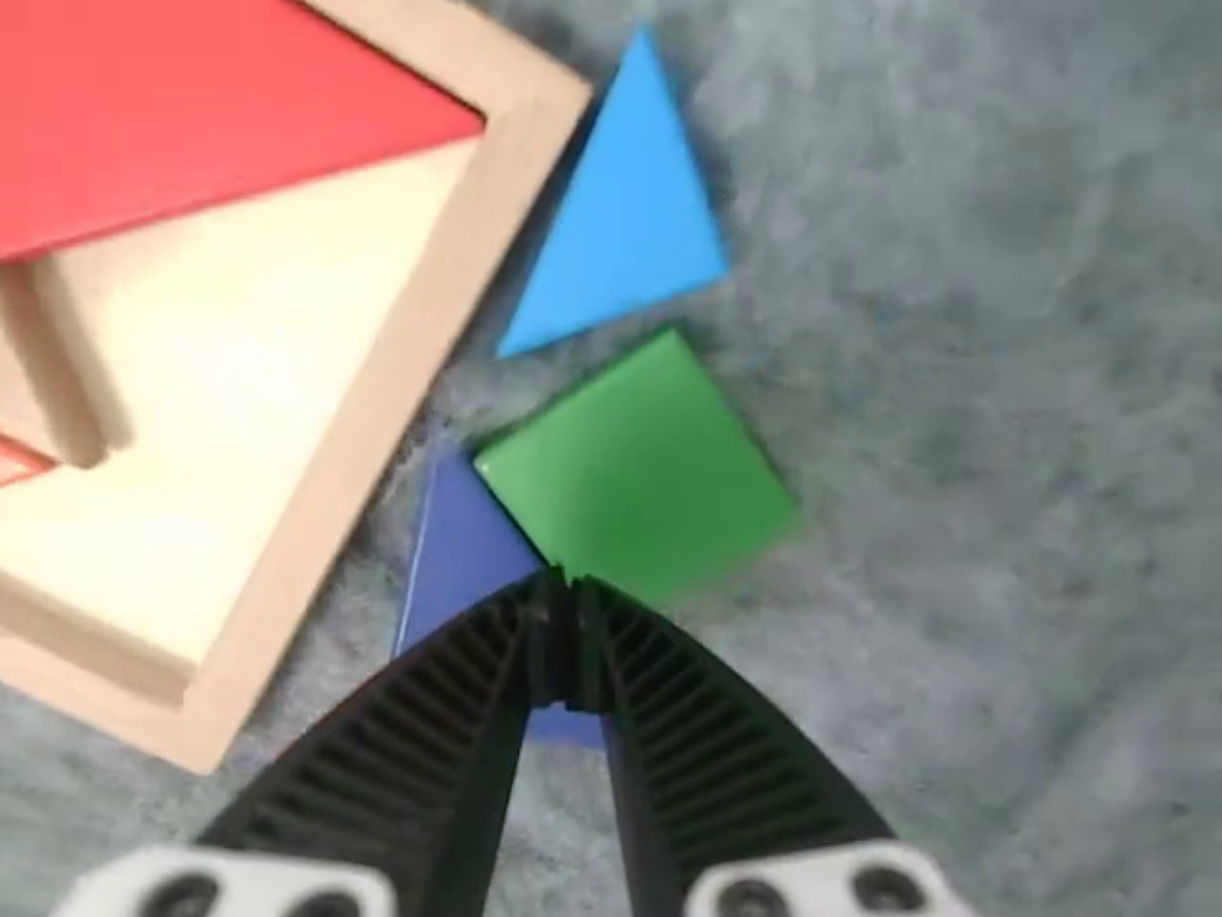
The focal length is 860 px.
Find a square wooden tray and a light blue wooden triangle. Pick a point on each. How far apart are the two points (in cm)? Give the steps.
Square wooden tray: pixel (382, 440), depth ≈ 12.4 cm
Light blue wooden triangle: pixel (621, 220), depth ≈ 11.1 cm
Difference across the image ≈ 4.4 cm
Depth difference = 12.4 - 11.1 = 1.3 cm
Distance = sqrt(difference across the image^2 + depth difference^2) = sqrt(4.4^2 + 1.3^2) = 4.6 cm
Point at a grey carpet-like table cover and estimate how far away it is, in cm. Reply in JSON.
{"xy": [993, 381], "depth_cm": 12.4}
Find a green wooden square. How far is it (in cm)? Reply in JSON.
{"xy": [636, 472], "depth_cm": 12.4}
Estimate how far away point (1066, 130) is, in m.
0.11
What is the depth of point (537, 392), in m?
0.13
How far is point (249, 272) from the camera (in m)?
0.12
